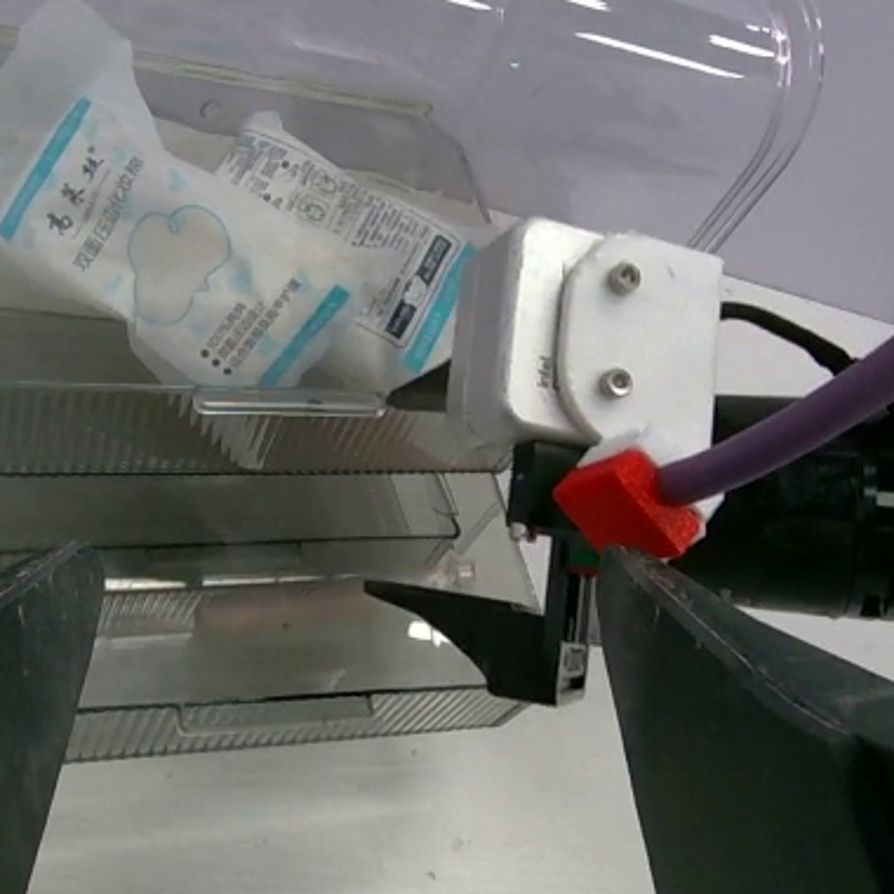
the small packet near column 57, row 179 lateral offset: 11.7cm to the left
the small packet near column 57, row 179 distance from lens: 34.8cm
